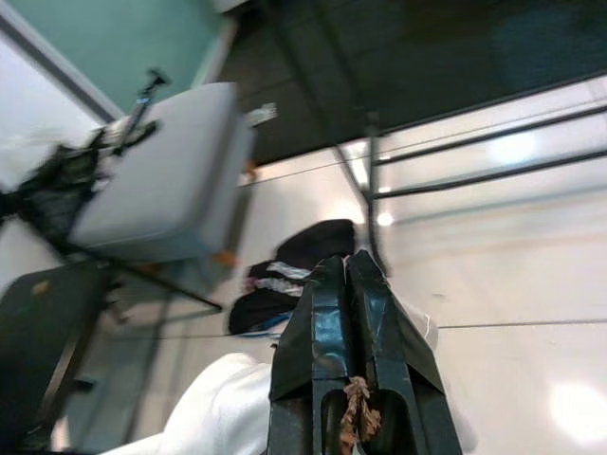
What's the range from the camera to the point at (378,363)?
A) 6 centimetres B) 3 centimetres C) 14 centimetres

A

What's the range from the camera to the point at (433,259)?
A) 11 centimetres B) 44 centimetres C) 87 centimetres D) 22 centimetres

C

What's the range from the camera to the point at (5,150)?
A) 18 centimetres B) 57 centimetres C) 32 centimetres D) 101 centimetres

D

What's the range from the camera to the point at (214,103)?
A) 54 centimetres B) 104 centimetres

B

What's the range from the camera to the point at (336,284)?
A) 8 centimetres B) 2 centimetres C) 5 centimetres D) 3 centimetres

A

What's the range from the camera to the point at (471,210)?
A) 151 centimetres B) 52 centimetres C) 89 centimetres

C

